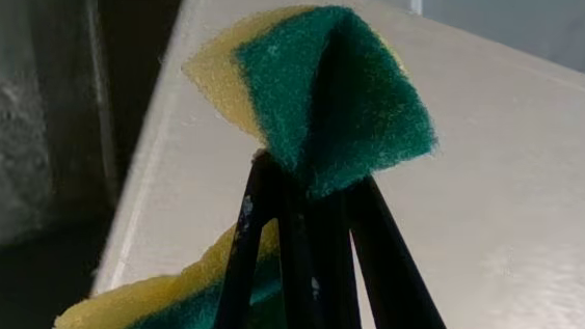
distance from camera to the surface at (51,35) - 24 inches
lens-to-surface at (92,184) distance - 26 inches
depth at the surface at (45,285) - 20 inches
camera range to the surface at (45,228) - 24 inches
